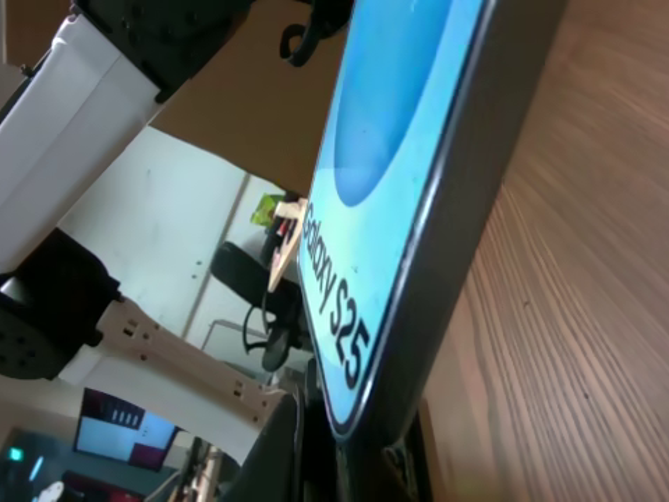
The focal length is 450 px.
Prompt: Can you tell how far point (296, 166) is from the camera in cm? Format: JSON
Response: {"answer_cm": 81.4}

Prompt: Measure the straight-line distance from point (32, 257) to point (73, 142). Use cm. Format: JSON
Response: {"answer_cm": 11.0}

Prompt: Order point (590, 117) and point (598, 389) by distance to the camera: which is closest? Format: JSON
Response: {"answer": "point (598, 389)"}

